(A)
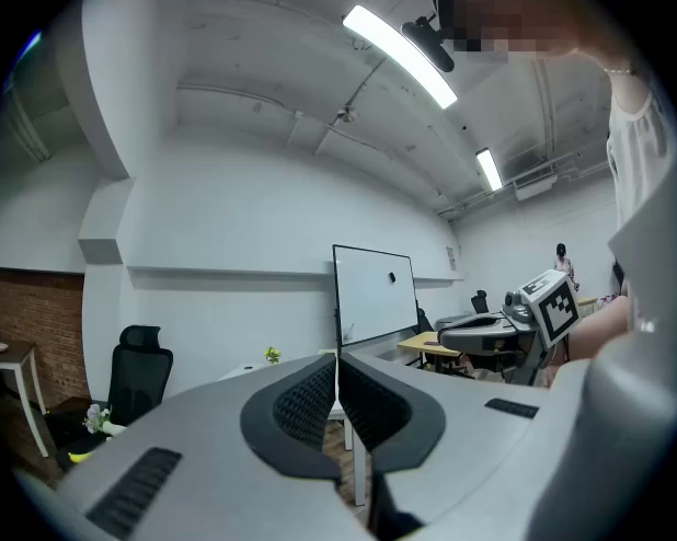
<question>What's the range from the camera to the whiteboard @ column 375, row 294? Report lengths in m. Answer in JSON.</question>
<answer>{"answer_m": 1.64}</answer>
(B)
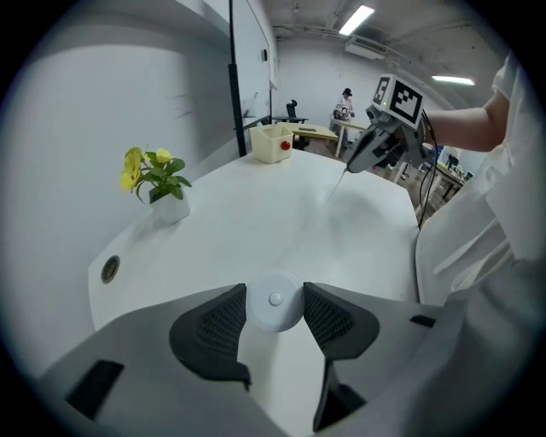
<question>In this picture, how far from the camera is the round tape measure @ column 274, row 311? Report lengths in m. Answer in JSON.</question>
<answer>{"answer_m": 0.09}</answer>
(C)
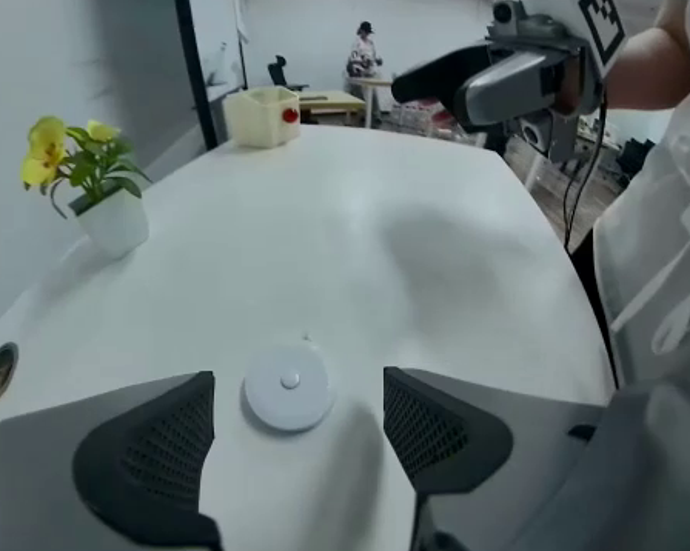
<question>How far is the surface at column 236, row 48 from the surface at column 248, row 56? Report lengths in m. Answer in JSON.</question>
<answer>{"answer_m": 2.98}</answer>
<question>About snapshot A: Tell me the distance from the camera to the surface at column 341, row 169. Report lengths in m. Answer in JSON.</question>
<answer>{"answer_m": 2.06}</answer>
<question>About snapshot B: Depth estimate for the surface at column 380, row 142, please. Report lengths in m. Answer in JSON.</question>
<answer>{"answer_m": 0.16}</answer>
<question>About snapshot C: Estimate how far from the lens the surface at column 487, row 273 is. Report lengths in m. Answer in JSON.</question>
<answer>{"answer_m": 0.21}</answer>
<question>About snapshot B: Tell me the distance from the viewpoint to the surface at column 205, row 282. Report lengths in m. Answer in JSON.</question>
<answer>{"answer_m": 0.16}</answer>
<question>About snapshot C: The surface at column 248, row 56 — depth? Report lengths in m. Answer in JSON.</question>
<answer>{"answer_m": 2.65}</answer>
